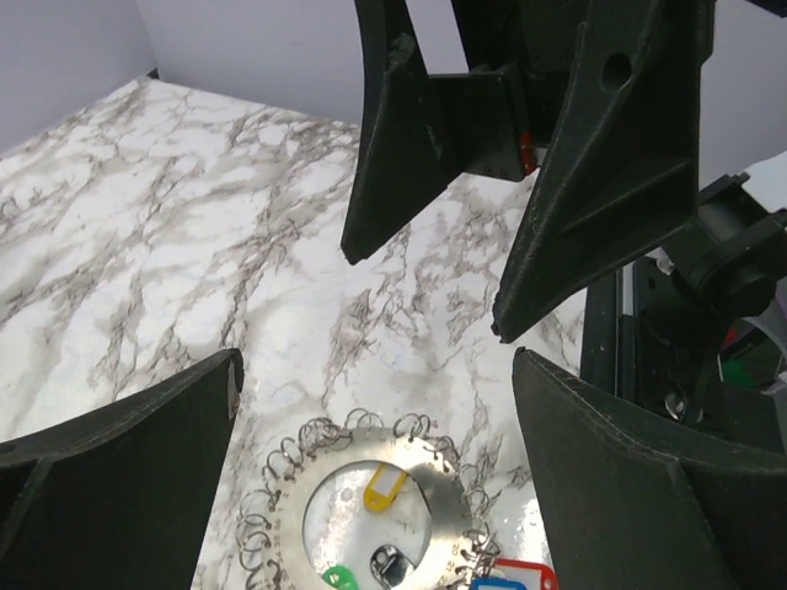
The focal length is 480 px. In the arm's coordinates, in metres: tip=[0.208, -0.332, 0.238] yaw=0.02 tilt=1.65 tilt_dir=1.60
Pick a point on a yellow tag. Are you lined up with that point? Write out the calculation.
Yellow tag: at (381, 492)
Going straight down, the gripper lands at: (371, 570)
Gap right in the picture ≈ 0.005 m
Gap up in the picture ≈ 0.050 m
Picture right, in the arm's axes = (cos(yaw), sin(yaw)) = (cos(0.02), sin(0.02)) = (1.000, 0.020)
Picture up, in the arm's axes = (-sin(yaw), cos(yaw)) = (-0.020, 1.000)
Move = gap right * picture right + gap up * picture up = 0.005 * (1.000, 0.020) + 0.050 * (-0.020, 1.000) = (0.004, 0.050) m
Target = tip + move = (0.208, -0.332) + (0.004, 0.050) = (0.212, -0.282) m
Distance to move = sqrt(0.004^2 + 0.050^2) = 0.050 m
Lined up (within 0.02 m)? 0.050 >= 0.02, so no
